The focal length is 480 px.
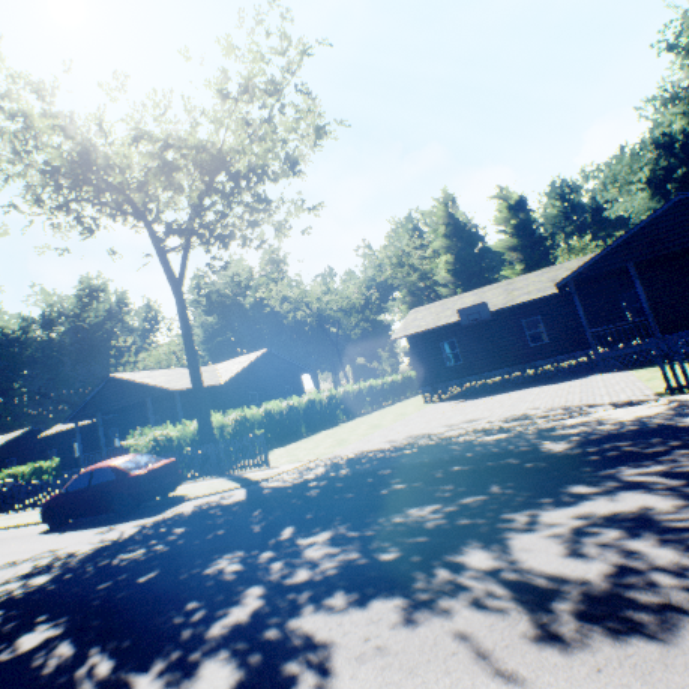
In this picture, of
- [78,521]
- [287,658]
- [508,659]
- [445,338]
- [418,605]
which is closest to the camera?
[508,659]

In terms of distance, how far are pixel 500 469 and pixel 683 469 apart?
2925mm

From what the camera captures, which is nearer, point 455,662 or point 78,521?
point 455,662

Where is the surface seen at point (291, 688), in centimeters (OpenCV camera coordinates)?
(-41, 256, 386)

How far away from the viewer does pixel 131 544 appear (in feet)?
33.4

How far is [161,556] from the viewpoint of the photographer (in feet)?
28.4

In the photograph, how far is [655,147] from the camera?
36.5 metres

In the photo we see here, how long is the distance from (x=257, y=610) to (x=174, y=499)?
1039 cm

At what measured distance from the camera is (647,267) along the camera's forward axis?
2629cm

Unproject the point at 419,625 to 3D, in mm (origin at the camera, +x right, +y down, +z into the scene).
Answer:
(610, 2338, 4356)

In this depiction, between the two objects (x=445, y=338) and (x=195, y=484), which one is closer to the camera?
(x=195, y=484)

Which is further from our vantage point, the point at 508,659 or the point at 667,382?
the point at 667,382

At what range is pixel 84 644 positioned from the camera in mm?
5555

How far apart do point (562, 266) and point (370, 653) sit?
31.8m

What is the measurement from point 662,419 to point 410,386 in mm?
41698

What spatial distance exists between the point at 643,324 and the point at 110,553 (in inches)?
1058

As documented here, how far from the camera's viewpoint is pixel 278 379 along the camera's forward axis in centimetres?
3976

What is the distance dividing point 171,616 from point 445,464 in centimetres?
649

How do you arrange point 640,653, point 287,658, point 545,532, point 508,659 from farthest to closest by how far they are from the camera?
point 545,532
point 287,658
point 508,659
point 640,653

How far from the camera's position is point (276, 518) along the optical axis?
941 cm

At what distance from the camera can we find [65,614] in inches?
265

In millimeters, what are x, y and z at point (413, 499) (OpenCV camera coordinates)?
(1128, 2564, 8511)

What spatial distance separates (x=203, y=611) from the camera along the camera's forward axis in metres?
5.72
